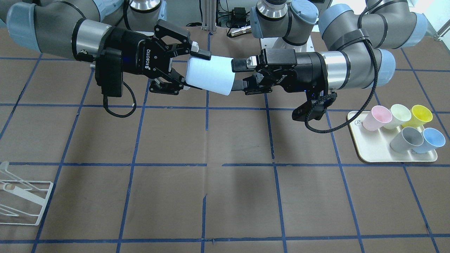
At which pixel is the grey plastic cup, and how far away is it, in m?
(408, 137), 0.886 m
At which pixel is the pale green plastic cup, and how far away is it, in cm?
(400, 114), 93.0 cm
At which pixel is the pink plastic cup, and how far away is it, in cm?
(379, 115), 92.9 cm
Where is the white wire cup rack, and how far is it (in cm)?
(37, 192), 77.3 cm
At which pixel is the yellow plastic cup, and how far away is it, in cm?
(420, 115), 93.7 cm
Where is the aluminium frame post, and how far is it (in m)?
(209, 7), 1.094 m
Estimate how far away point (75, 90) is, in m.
0.986
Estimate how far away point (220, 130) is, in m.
0.924
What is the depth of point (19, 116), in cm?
90.9
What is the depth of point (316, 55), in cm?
45.7
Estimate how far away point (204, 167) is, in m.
0.847
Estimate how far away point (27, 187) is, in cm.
76.9
